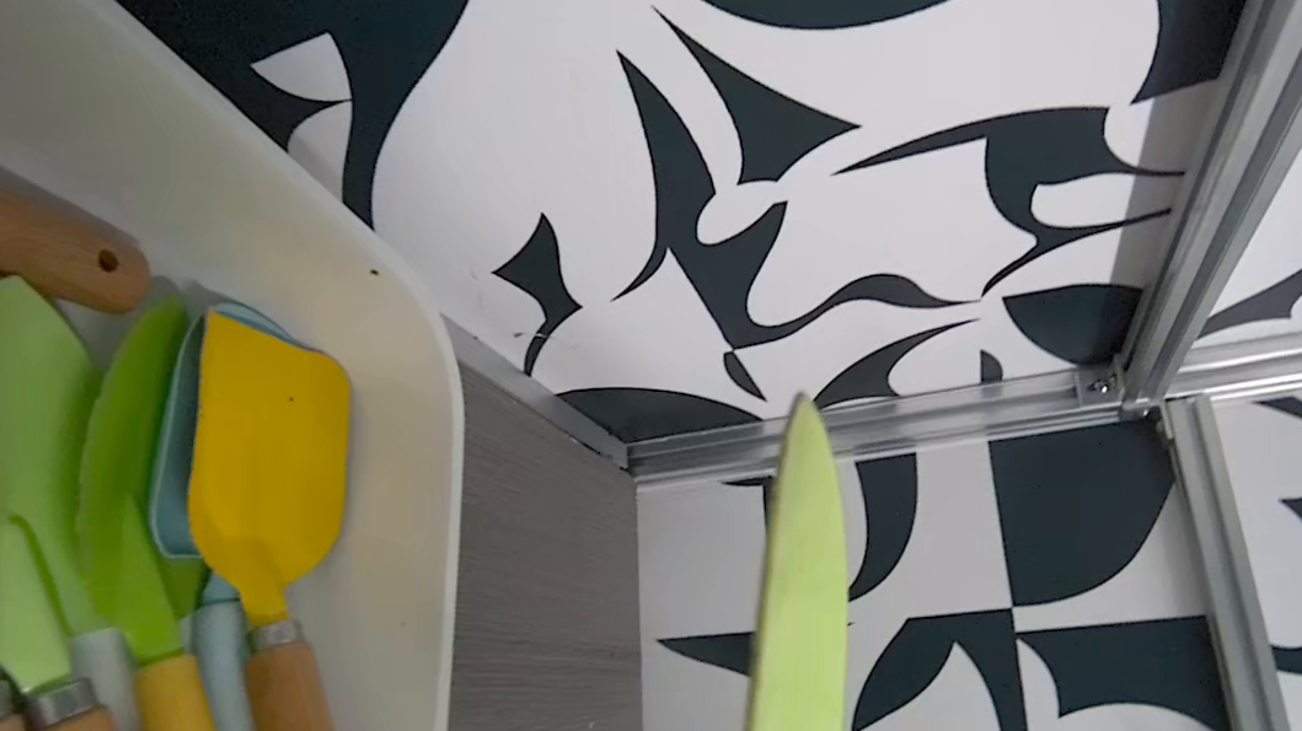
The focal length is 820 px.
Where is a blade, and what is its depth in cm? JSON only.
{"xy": [11, 375], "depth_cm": 21.4}
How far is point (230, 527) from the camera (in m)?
0.27
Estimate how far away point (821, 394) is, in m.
0.68
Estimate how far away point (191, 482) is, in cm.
25.3
